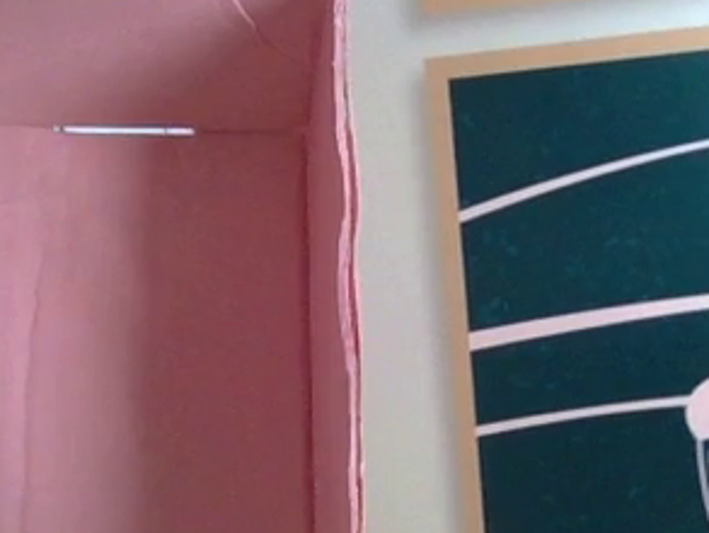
pixel column 393, row 347 distance to camera:
54.4 cm
straight-line distance pixel column 538, row 42 to pixel column 15, row 517:
41.9 cm
distance from pixel column 615, row 170 to pixel column 521, row 219:
5.4 cm
distance camera to pixel column 15, row 517:
13.1 cm
